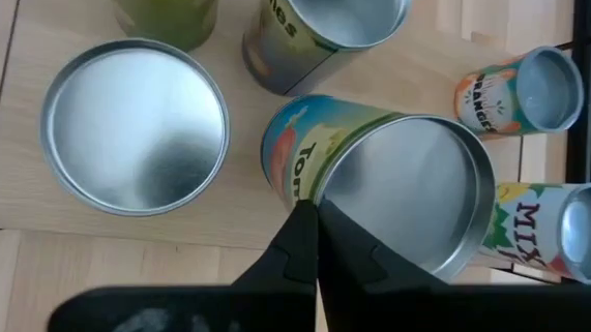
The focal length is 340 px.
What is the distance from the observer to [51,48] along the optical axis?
201 mm

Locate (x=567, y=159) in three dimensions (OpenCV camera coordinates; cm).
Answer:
(31.4, -0.7, 39.4)

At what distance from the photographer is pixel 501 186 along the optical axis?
10.66 inches

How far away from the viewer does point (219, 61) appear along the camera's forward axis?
233 mm

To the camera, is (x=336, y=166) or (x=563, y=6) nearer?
(x=336, y=166)

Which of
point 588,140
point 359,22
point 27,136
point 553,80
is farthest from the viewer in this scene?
point 588,140

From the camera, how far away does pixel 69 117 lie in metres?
0.117

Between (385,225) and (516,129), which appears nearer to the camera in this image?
(385,225)

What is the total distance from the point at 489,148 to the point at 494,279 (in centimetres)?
14.8

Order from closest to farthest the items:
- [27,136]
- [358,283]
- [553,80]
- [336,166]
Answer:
[358,283], [336,166], [27,136], [553,80]

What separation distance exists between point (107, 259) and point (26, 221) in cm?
6.6

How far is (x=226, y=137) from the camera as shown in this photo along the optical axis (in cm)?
13.5

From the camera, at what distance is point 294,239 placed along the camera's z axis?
7.7cm

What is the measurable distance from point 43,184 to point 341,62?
189 mm

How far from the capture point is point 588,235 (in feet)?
0.730

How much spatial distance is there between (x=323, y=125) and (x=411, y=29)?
19.6 centimetres

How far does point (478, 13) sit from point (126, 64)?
1.238 ft

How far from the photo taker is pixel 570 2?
1.346 ft

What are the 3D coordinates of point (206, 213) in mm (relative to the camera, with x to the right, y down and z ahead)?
(-61, 32, 226)

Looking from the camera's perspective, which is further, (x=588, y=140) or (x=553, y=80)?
(x=588, y=140)

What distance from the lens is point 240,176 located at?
0.234m

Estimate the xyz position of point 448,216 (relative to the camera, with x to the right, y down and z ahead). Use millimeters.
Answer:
(64, 21, 142)

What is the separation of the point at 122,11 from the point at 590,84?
0.476 meters
